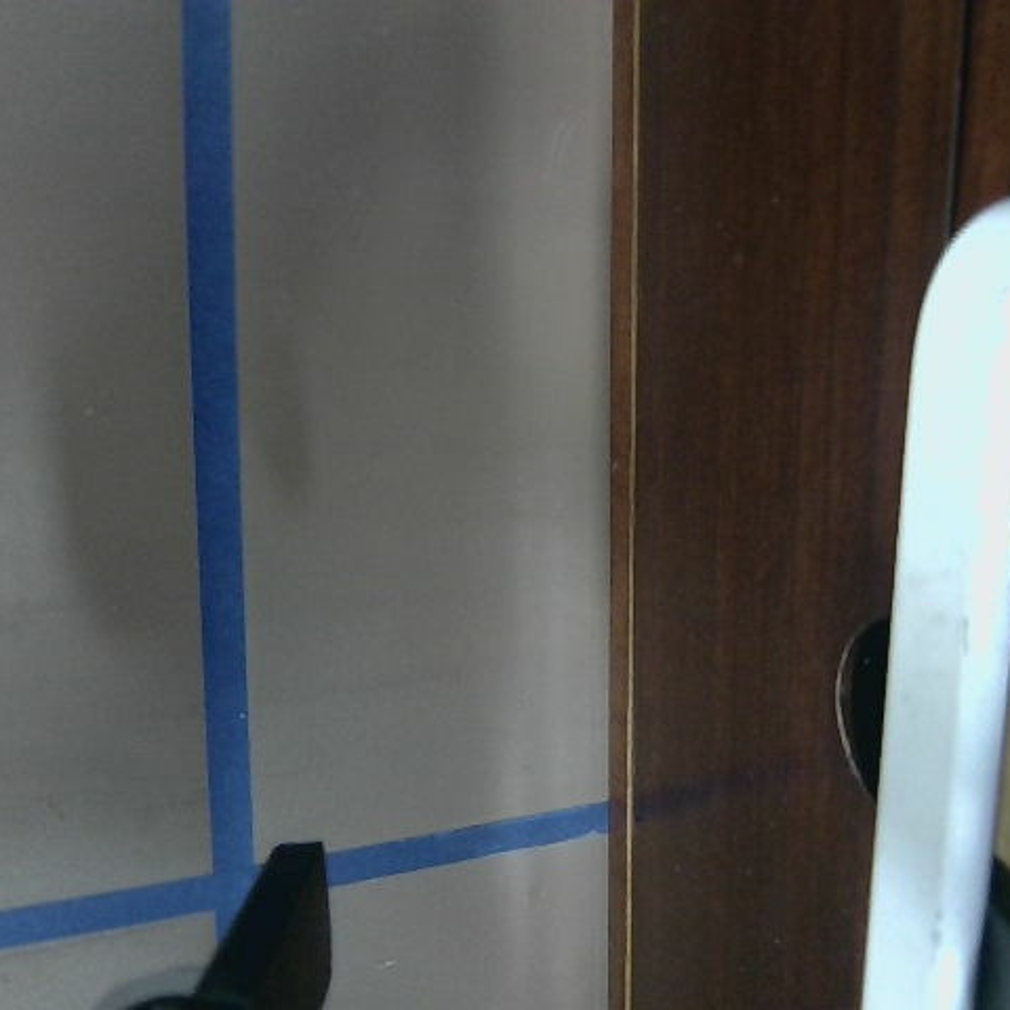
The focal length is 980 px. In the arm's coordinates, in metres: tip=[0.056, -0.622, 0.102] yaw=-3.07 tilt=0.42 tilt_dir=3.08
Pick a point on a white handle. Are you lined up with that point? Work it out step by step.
White handle: pixel (1004, 274)
Where the gripper would land: (428, 670)
Offset right in the image ≈ 0.029 m
Offset up in the image ≈ 0.090 m
Image right, in the arm's axes = (cos(yaw), sin(yaw)) = (cos(-3.07), sin(-3.07)) = (-0.997, -0.072)
Image up, in the arm's axes = (-sin(yaw), cos(yaw)) = (0.072, -0.997)
Move = offset right * image right + offset up * image up = 0.029 * (-0.997, -0.072) + 0.090 * (0.072, -0.997) = (-0.022, -0.092) m
New position = tip + move = (0.056, -0.622) + (-0.022, -0.092) = (0.034, -0.714) m
Length of the move = sqrt((-0.022)^2 + (-0.092)^2) = 0.095 m
Lined up (within 0.02 m)? 0.095 >= 0.02, so no
